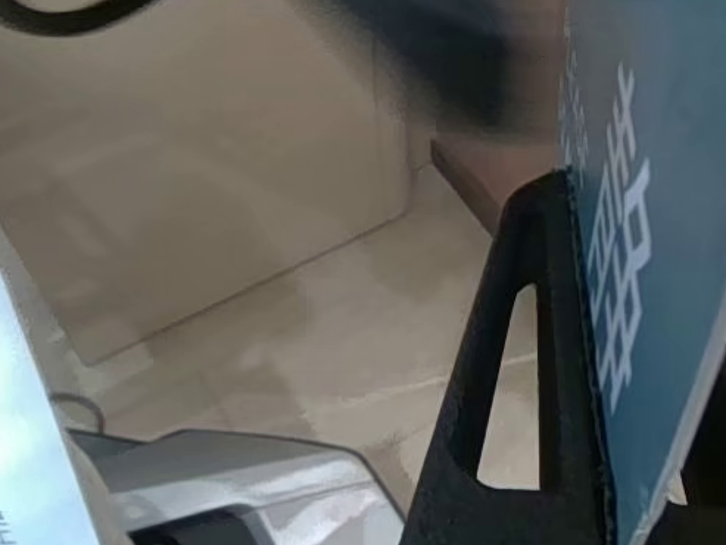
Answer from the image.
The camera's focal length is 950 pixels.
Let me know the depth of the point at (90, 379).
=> 999 mm
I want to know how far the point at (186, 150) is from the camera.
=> 917 mm
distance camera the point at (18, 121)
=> 813 mm
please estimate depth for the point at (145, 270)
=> 964 mm
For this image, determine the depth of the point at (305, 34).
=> 905 mm
